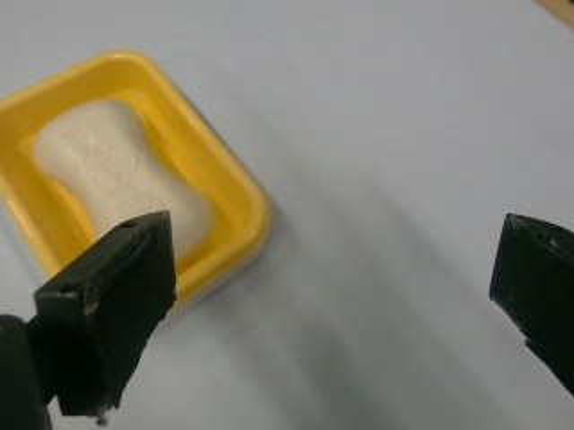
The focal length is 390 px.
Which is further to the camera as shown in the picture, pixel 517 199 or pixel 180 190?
pixel 517 199

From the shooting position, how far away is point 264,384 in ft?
0.593

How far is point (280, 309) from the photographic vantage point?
195mm

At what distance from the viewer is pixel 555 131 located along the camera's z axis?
10.12 inches

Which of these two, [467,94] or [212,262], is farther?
[467,94]

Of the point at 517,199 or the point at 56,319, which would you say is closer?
the point at 56,319

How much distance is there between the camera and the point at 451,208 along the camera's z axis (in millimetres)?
227

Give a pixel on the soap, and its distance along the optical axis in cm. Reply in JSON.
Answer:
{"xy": [115, 176], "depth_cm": 16.9}

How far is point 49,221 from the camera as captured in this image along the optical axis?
0.179 m

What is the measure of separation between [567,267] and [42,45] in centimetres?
29.0

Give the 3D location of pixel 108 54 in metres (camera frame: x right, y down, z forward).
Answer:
(-0.091, -0.082, 0.199)

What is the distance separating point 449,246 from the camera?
8.54 inches

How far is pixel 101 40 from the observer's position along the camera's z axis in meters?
0.248

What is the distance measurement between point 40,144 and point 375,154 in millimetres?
175

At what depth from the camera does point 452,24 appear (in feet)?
0.942

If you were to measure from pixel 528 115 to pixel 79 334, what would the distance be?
292mm

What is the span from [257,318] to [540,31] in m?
0.301

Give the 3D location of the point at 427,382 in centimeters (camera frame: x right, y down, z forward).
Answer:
(6.9, 8.2, 18.8)
